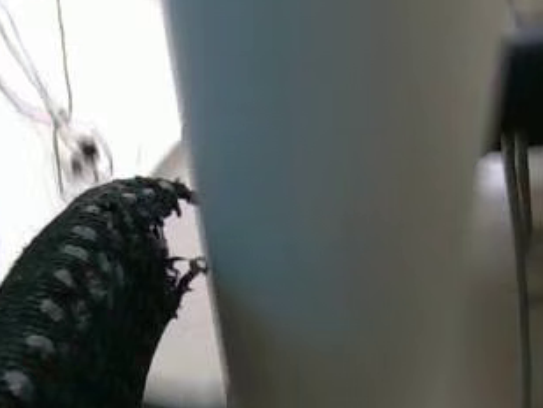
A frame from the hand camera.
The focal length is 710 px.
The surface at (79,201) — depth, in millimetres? 85 mm.
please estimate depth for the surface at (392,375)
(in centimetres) 9 cm.
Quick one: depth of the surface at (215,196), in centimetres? 8 cm.
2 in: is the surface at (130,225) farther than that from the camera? Yes.
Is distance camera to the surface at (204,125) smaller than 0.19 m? Yes.
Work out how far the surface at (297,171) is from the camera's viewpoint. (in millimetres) 78 mm.
